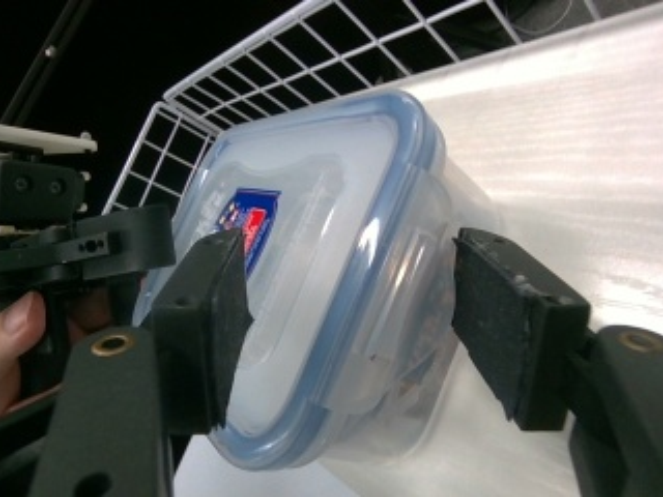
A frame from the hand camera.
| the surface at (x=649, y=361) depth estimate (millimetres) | 66 |
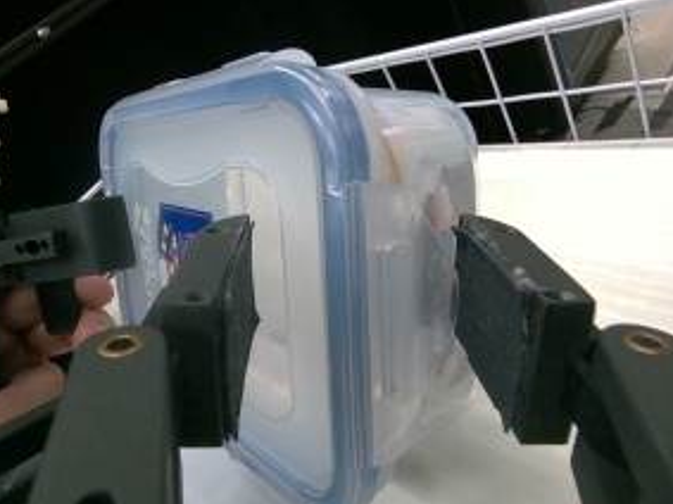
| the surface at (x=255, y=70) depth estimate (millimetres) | 99 |
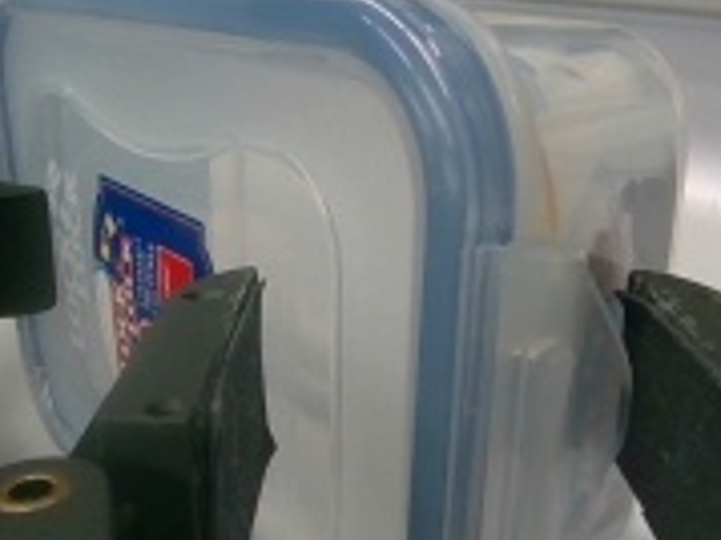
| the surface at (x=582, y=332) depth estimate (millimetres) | 93 |
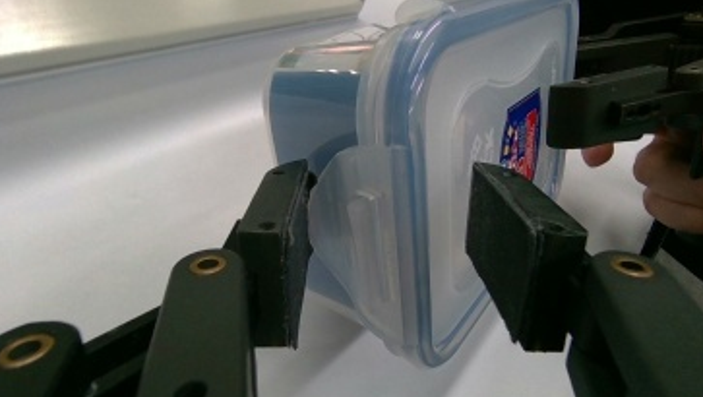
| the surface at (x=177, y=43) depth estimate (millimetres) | 243 |
